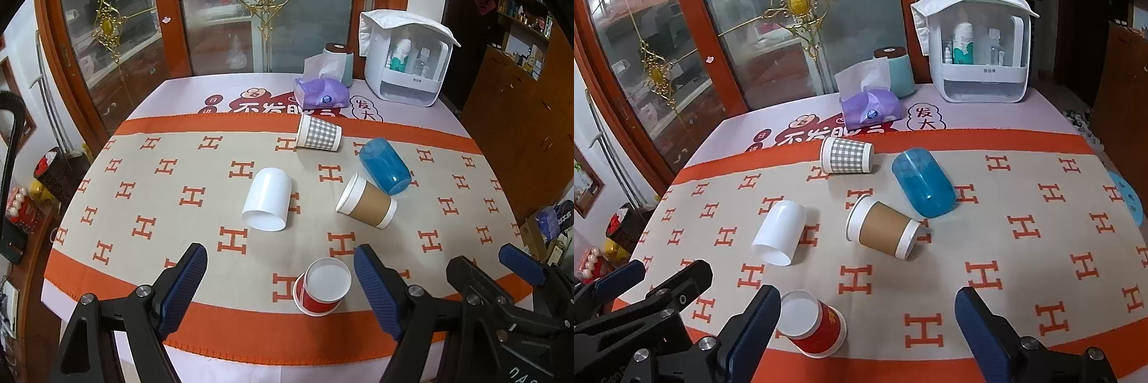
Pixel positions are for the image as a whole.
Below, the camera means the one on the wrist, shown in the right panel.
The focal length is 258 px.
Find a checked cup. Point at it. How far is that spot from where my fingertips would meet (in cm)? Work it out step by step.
Where the fingertips would meet: pixel (869, 295), depth ~ 12.9 cm
Checked cup: pixel (847, 155), depth ~ 45.0 cm
Forward = object depth - fingertip depth = 45.0 - 12.9 = 32.1 cm
Right of the fingertips ~ -3.7 cm
Down from the fingertips ~ -16.0 cm
Straight-line distance = sqrt(forward**2 + right**2 + down**2) = sqrt(32.1**2 + (-3.7)**2 + (-16.0)**2) = 36.1 cm
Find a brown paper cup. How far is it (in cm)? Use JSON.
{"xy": [882, 228], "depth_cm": 33.0}
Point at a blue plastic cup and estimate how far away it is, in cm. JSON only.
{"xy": [924, 182], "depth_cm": 37.6}
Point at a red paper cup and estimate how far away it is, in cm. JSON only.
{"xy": [812, 323], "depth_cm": 24.8}
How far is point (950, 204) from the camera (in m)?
0.378
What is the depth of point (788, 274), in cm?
38.0
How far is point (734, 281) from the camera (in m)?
0.387
